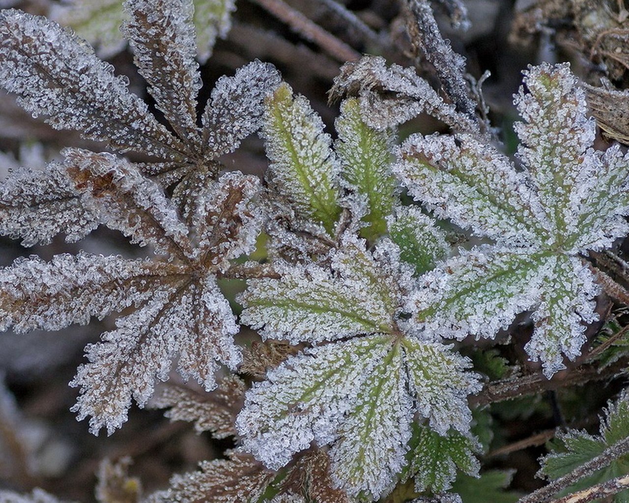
> The small green leaflet seen at (366, 165) — how long is it?
approx. 23 millimetres
> is the small green leaflet seen at (366, 165) thinner than 20 millimetres across
Return a boolean.
true
